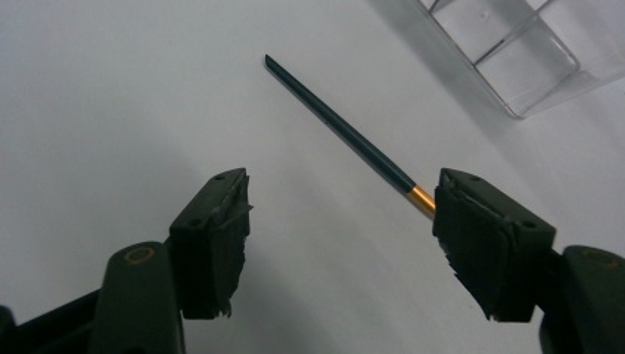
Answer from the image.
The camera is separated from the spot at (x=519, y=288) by 7.1 cm.
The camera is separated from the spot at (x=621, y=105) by 19.3 cm.
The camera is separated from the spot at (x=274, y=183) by 17.5 cm.
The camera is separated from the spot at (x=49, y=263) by 16.3 cm.
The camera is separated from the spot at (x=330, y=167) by 17.8 cm.
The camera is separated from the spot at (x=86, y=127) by 17.3 cm.
